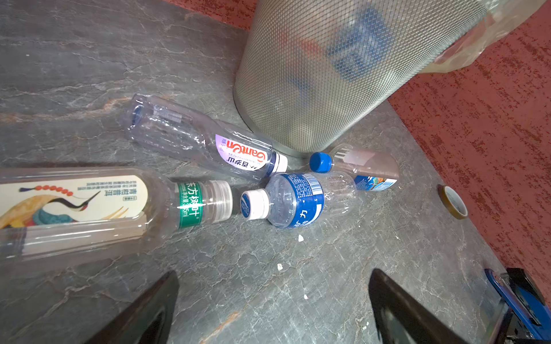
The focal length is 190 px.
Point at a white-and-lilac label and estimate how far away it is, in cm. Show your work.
Position in the image: (249, 159)
Edge pixels: (217, 147), (265, 164)
Apparent span = √((265 − 217)² + (164 − 147)²) = 51 px
Actual span ≈ 5.8 cm
Depth = focal length × actual span / apparent span = 190 × 5.8 / 51 = 21.6 cm
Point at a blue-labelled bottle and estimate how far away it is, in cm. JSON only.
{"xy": [374, 170], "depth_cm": 32.5}
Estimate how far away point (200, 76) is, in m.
0.324
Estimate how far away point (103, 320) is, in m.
0.146
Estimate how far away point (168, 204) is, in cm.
15.6
